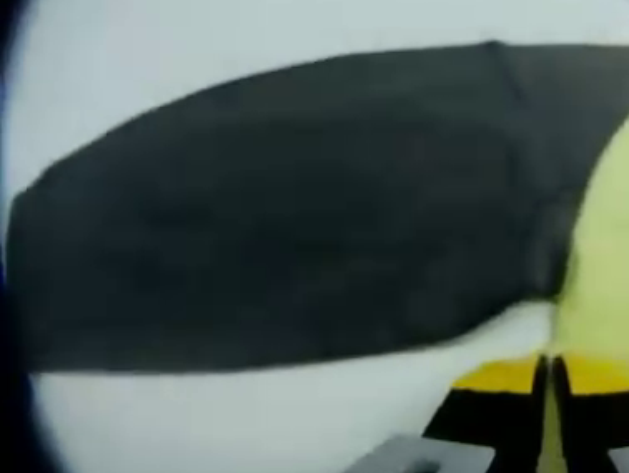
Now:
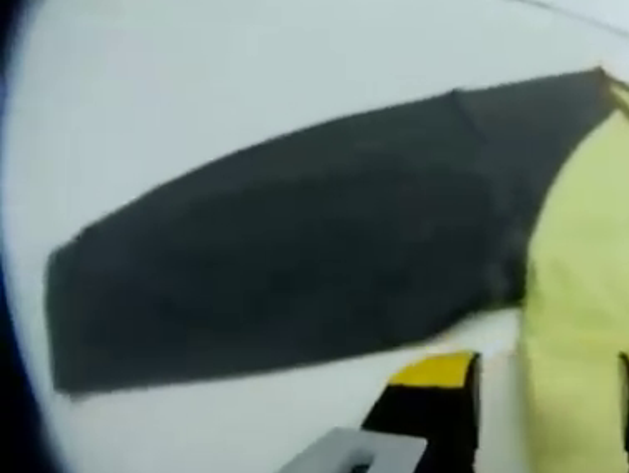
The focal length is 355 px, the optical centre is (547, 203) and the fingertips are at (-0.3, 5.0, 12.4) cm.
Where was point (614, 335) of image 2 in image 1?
out of view
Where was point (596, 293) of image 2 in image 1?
[627, 293]
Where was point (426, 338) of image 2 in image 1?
[457, 336]
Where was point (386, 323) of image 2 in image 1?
[412, 316]
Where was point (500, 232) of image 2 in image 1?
[541, 213]
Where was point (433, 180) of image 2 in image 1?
[468, 141]
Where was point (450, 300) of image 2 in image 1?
[484, 292]
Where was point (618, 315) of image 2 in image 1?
out of view
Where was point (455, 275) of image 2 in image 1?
[491, 262]
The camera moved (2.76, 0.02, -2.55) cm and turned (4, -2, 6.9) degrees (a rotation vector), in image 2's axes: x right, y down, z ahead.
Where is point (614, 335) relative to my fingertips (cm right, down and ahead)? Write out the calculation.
In image 1: out of view, so can't triangulate
Depth: about 16.6 cm
Right of the camera: about 3.4 cm
Down from the camera: about 6.6 cm
Offset = (right, down, depth) - fingertips = (3.4, 6.6, 16.6) - (-0.3, 5.0, 12.4) = (3.7, 1.6, 4.2) cm
Would closing now pinch that exact spot? no
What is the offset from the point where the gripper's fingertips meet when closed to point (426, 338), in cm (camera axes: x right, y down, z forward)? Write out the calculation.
In image 1: (457, 336)
Lens distortion: too large to triangulate
Depth: about 13.5 cm
Right of the camera: about -5.1 cm
Down from the camera: about 5.7 cm
Offset = (right, down, depth) - fingertips = (-5.1, 5.7, 13.5) - (-0.3, 5.0, 12.4) = (-4.8, 0.7, 1.1) cm
Would closing now pinch that exact spot? maybe
